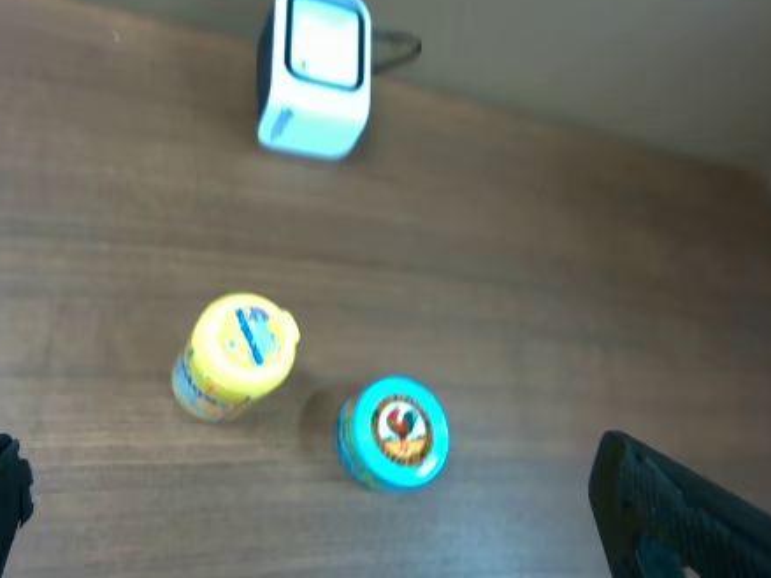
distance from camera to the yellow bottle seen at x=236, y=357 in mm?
approx. 301 millimetres
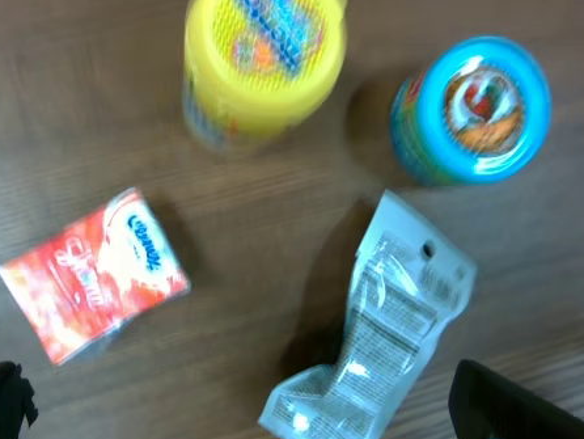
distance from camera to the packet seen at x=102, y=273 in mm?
approx. 192 millimetres
